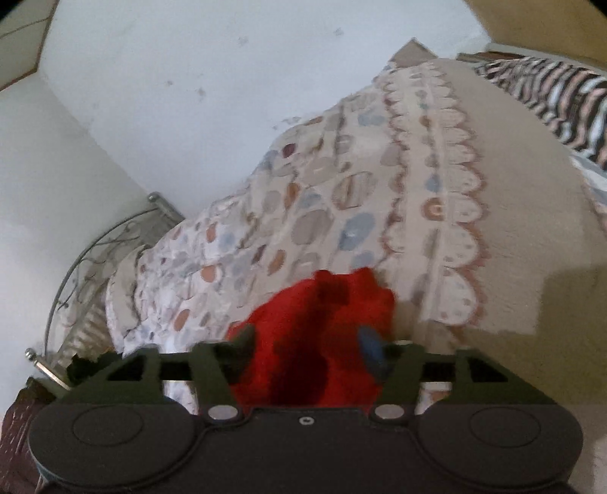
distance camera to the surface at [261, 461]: 44mm
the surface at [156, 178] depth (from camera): 1871mm
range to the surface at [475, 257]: 202mm
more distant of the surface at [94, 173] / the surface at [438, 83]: The surface at [94, 173]
